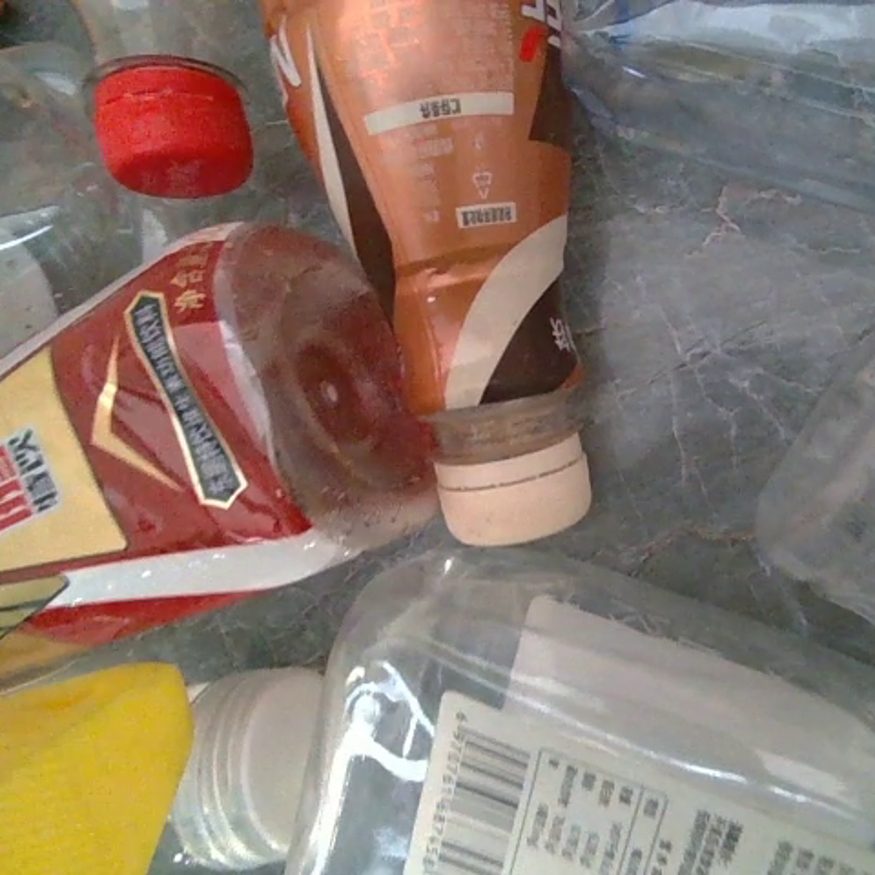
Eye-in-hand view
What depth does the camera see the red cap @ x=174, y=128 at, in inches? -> 5.7 inches.
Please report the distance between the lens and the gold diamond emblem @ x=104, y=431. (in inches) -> 4.8 inches.
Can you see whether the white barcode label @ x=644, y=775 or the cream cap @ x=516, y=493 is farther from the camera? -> The cream cap.
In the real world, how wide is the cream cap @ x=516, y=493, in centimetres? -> 1.7 centimetres.
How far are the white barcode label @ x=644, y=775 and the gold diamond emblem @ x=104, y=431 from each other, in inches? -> 4.2 inches.
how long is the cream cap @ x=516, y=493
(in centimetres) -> 3.1 centimetres.
